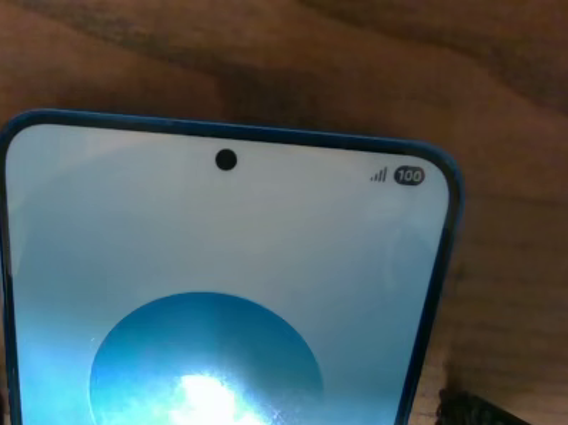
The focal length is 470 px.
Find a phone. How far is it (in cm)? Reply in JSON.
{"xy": [224, 250], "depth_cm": 7.8}
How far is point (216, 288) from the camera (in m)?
0.080
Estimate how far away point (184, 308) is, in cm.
8.1
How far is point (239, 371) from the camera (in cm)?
8.5
